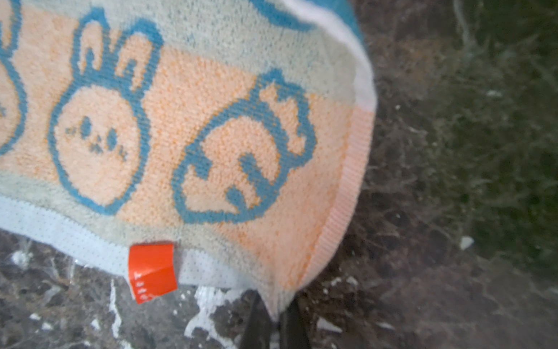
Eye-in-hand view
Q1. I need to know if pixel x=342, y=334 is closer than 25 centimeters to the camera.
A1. Yes.

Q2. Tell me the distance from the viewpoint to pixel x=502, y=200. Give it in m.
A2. Around 0.090 meters.

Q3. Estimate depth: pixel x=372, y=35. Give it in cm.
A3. Roughly 8.4 centimeters from the viewpoint.

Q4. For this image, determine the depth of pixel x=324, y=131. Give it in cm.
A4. It's about 8.6 centimeters away.

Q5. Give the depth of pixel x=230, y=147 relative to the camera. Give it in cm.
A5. That's 8.7 centimeters.

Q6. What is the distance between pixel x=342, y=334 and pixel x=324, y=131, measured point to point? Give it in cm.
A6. Approximately 7.6 centimeters.

